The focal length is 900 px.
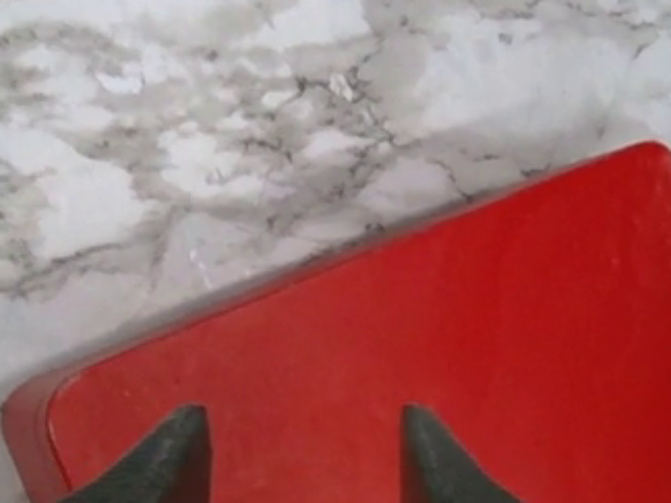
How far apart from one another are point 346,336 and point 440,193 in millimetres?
124

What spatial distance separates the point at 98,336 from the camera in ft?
0.944

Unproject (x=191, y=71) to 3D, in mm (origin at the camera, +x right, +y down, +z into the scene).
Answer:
(-50, -63, 319)

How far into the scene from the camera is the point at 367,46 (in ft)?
1.177

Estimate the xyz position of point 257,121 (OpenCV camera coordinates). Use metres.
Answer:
(-0.028, -0.047, 0.329)

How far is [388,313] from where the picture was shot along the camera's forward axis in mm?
266

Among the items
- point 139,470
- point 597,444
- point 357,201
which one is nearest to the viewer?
point 139,470

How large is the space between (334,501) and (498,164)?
7.36 inches

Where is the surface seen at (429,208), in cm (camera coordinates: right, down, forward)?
(3.8, -1.7, 36.2)

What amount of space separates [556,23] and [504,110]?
5.6cm

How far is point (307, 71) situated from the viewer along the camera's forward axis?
343 mm

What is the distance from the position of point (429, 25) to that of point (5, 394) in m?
0.222

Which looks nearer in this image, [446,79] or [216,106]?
[216,106]

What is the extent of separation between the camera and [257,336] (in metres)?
0.244

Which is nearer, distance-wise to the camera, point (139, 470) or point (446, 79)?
point (139, 470)

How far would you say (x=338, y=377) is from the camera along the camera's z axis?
254 millimetres

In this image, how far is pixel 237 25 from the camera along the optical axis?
1.086 ft

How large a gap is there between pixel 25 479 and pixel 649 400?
20.8 centimetres

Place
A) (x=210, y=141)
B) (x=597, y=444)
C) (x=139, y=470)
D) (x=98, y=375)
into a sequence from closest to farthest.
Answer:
(x=139, y=470) < (x=98, y=375) < (x=597, y=444) < (x=210, y=141)

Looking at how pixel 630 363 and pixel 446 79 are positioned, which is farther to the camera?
pixel 446 79

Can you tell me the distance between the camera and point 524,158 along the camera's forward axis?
1.284 ft

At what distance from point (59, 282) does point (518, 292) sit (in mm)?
147

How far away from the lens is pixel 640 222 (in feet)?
1.063
